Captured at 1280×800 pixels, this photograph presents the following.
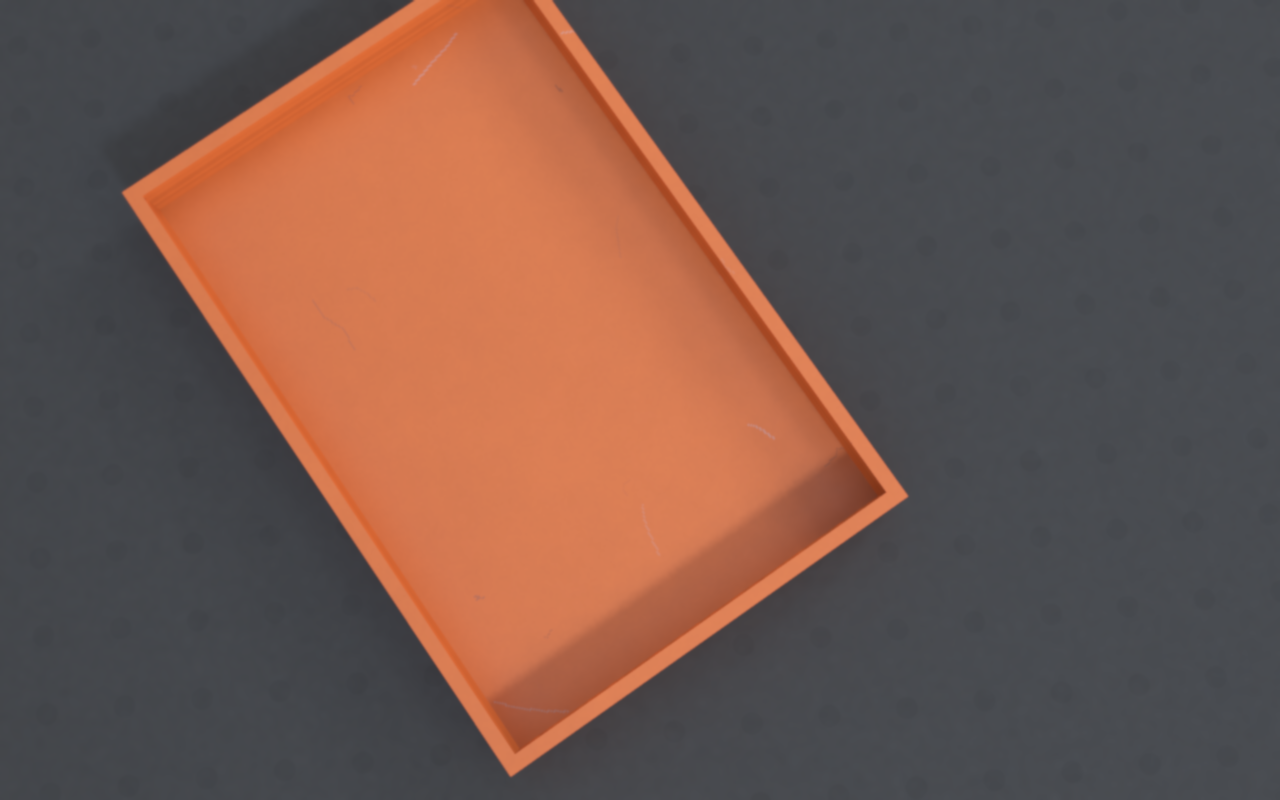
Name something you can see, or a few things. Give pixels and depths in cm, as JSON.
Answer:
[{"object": "tray", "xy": [513, 359], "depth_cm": 22.2}]

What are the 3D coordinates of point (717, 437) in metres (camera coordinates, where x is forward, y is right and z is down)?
(0.220, 0.012, 0.006)

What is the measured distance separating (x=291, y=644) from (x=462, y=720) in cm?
2.8

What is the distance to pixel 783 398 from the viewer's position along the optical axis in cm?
22.1

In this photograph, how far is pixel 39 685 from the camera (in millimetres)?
219

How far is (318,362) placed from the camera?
22.2cm

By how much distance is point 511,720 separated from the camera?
21.5cm

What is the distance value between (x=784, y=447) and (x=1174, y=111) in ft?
0.270

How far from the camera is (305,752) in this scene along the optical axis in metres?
0.217

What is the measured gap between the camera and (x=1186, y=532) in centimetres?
22.1

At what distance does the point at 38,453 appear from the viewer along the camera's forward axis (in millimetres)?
223

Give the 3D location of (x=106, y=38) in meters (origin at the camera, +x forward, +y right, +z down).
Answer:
(0.232, -0.085, -0.057)

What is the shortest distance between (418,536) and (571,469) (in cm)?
2.5

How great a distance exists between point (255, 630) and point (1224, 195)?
0.164 m

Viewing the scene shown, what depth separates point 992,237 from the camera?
0.227m
